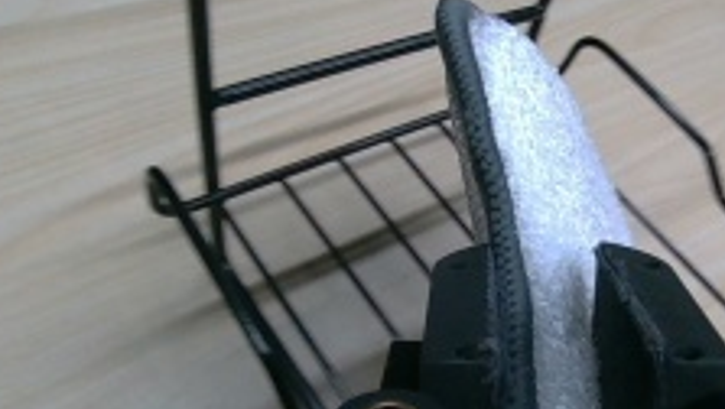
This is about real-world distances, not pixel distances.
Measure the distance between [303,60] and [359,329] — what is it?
0.113 meters

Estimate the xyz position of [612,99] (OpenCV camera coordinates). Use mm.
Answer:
(104, -44, 283)

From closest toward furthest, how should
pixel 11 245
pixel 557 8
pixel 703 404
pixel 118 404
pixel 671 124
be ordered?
pixel 703 404
pixel 118 404
pixel 11 245
pixel 671 124
pixel 557 8

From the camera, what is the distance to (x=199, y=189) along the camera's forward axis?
22.8 cm

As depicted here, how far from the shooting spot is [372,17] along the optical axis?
29.2cm

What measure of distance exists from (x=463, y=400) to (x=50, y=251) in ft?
0.544

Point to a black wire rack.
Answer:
[281, 222]

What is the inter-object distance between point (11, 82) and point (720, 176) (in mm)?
252

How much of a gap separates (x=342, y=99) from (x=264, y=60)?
0.032 m

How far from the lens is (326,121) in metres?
0.253

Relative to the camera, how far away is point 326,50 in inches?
10.86

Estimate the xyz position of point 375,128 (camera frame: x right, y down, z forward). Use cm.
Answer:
(0.6, -2.7, 25.5)

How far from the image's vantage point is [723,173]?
26.5cm

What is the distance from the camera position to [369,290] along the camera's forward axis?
212 mm

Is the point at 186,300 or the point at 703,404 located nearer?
the point at 703,404

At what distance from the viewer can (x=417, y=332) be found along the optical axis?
206 mm

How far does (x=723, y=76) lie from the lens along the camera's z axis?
30.6 cm

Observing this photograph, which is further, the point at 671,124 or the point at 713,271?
the point at 671,124
